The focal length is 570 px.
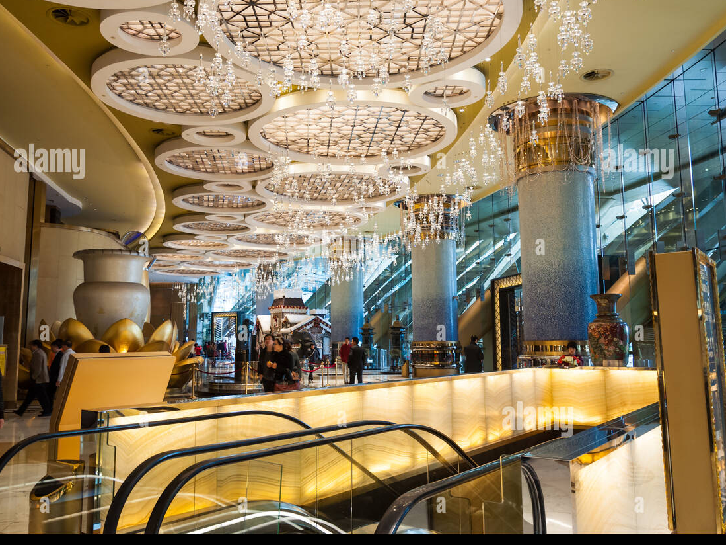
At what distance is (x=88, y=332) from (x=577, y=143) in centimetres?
868

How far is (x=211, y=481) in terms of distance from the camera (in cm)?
250

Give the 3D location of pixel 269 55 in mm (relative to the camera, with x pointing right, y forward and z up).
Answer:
(-1177, 7189, 2709)

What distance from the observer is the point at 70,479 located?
11.0ft

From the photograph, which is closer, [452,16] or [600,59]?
[452,16]

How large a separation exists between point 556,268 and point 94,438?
7638mm

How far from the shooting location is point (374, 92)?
8035mm

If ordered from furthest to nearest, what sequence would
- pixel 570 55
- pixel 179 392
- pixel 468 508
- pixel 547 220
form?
pixel 179 392 > pixel 547 220 > pixel 570 55 > pixel 468 508

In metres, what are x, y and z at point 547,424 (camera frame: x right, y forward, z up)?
(2.90, 9.12, -2.40)

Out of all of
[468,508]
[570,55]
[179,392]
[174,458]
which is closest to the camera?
[468,508]

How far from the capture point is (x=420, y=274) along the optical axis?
1613 centimetres

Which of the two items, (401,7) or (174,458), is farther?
(401,7)

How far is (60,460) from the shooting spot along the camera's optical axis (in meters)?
3.53

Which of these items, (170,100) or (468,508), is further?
(170,100)

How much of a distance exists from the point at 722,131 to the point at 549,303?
423cm

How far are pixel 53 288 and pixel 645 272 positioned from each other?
44.6 feet

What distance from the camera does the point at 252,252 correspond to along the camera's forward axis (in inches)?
949

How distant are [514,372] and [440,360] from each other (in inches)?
264

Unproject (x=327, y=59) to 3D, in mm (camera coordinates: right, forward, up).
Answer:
(-447, 7304, 2701)

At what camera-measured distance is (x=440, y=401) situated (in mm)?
7299

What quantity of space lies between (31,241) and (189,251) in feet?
36.6

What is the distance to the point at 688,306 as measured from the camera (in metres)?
2.49

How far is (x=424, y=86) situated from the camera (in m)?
7.91
